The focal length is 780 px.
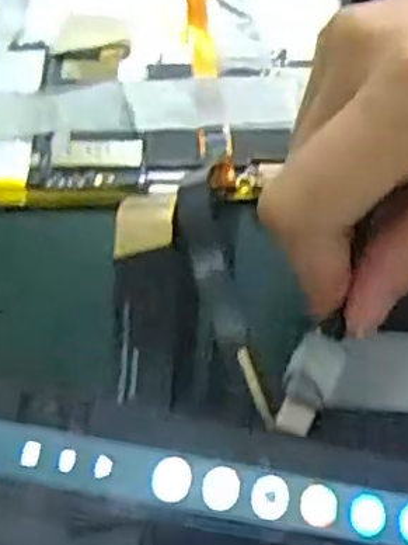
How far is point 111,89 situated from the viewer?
24.4 cm

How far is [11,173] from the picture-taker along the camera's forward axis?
0.763ft

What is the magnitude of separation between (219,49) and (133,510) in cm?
15.5

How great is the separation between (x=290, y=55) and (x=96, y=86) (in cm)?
6.4

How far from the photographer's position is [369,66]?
15.7 centimetres

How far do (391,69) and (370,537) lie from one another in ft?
0.308

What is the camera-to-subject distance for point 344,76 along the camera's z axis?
0.164 m

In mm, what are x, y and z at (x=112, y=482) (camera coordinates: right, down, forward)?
(-18, 42, 163)

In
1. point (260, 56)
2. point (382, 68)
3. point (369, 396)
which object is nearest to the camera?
point (382, 68)

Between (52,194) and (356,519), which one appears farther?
(52,194)

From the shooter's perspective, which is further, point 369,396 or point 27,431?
point 369,396

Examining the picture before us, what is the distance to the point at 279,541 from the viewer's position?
0.157 m

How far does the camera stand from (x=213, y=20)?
265 millimetres

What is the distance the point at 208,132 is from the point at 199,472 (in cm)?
10.8

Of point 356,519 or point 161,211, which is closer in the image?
point 356,519

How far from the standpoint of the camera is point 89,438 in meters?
0.167

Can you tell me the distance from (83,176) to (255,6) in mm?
90

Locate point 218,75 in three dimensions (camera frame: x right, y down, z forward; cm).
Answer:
(0.5, -6.3, 24.9)

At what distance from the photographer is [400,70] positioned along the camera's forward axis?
0.497ft

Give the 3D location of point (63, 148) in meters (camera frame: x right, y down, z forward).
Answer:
(-0.041, -0.037, 0.234)

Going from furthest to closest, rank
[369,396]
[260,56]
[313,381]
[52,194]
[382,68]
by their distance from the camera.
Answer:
[260,56] → [52,194] → [369,396] → [313,381] → [382,68]

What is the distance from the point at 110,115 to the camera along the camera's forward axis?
0.239 m

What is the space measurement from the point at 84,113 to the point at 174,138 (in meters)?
0.029
